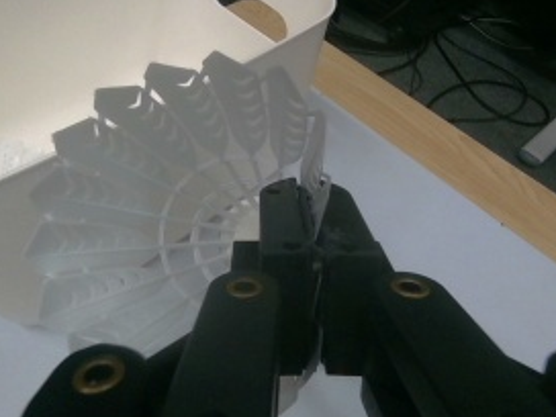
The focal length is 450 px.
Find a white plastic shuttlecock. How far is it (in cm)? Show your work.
Pixel: (144, 199)
Endpoints: (42, 298), (289, 82)
Size in the image = √((289 − 42)² + (298 − 82)²) = 328 px
True size ≈ 10.6 cm
Depth = focal length × true size ÷ size in the image = 450 × 10.6 ÷ 328 = 14.5 cm
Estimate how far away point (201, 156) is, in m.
0.164
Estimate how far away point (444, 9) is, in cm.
160.6
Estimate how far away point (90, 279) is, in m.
0.149
